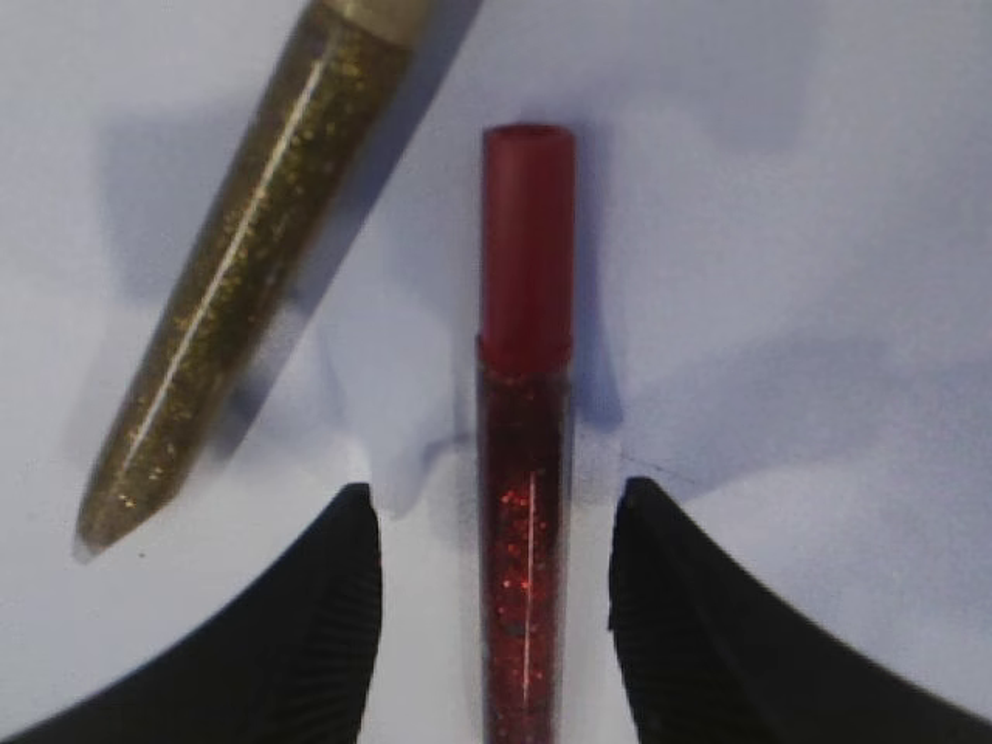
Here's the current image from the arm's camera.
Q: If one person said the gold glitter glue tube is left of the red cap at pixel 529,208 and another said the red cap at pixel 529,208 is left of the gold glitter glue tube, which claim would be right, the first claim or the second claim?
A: the first claim
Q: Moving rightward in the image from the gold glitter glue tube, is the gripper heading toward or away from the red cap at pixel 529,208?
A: toward
